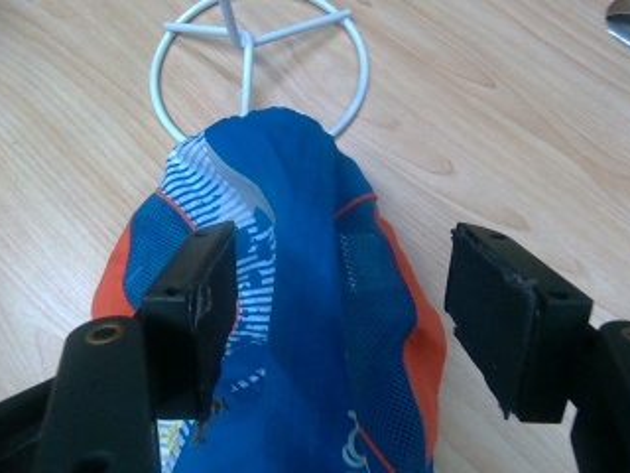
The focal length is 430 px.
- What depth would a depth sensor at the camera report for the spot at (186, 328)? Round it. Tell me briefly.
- 3 in or so.
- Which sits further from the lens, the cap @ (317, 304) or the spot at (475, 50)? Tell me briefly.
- It would be the spot at (475, 50).
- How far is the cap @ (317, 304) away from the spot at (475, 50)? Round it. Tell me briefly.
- Close to 9 in.
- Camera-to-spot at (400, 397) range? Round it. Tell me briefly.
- The camera is 6 in from the spot at (400, 397).
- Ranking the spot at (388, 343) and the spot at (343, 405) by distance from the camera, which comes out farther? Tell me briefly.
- The spot at (388, 343) sits farther back.
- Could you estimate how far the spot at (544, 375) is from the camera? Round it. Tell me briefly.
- It's about 3 in away.
